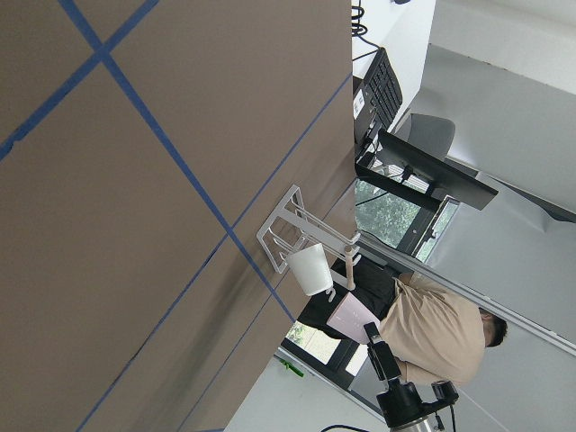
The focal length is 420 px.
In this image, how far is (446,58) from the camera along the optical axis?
7.500 ft

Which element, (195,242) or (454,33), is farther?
(454,33)

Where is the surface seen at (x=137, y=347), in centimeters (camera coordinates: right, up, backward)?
(-22.9, -19.7, -63.5)

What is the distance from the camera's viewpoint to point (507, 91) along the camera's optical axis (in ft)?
7.323

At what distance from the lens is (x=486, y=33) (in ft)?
7.253

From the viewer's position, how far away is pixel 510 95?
2.242m

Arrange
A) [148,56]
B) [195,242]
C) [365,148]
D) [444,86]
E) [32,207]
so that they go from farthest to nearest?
[444,86] > [365,148] > [195,242] > [148,56] > [32,207]

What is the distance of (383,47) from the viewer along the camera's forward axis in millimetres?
1165

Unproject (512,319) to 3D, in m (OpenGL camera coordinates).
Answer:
(0.700, -0.315, -1.305)

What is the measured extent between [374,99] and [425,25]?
368 mm

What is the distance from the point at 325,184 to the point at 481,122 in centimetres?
194.5

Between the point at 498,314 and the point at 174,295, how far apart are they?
1090mm

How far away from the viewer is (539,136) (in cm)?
236.1

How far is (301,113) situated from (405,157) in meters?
0.494

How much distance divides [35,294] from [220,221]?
29.3 cm

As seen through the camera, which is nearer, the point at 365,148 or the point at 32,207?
the point at 32,207

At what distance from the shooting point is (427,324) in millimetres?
1660

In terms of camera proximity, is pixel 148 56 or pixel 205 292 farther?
pixel 205 292

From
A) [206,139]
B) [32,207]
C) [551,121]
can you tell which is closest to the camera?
[32,207]

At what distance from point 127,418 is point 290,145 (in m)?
0.551

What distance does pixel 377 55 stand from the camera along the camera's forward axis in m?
1.163

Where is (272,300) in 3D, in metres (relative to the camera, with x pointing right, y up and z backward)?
(-0.042, -0.213, -1.092)

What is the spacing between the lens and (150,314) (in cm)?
62.2
